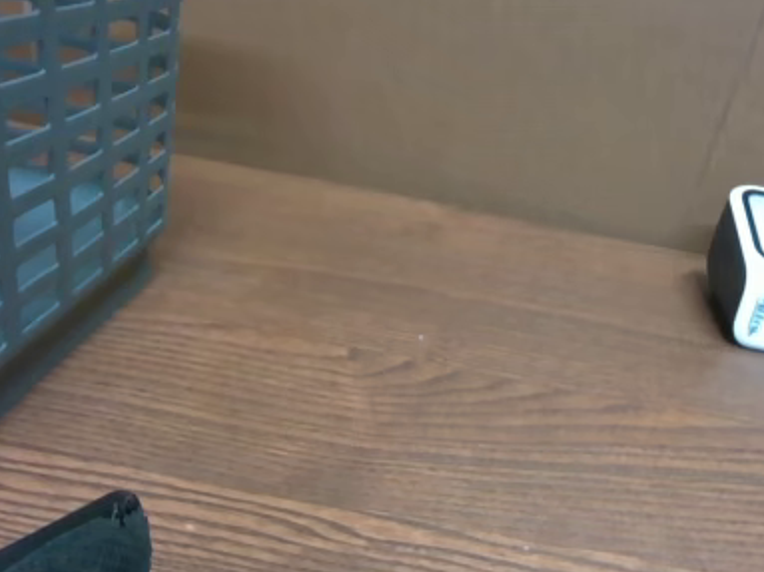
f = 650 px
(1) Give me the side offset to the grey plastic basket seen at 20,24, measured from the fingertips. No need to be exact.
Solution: 17 cm left
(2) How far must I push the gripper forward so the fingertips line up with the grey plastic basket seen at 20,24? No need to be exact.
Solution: approx. 19 cm
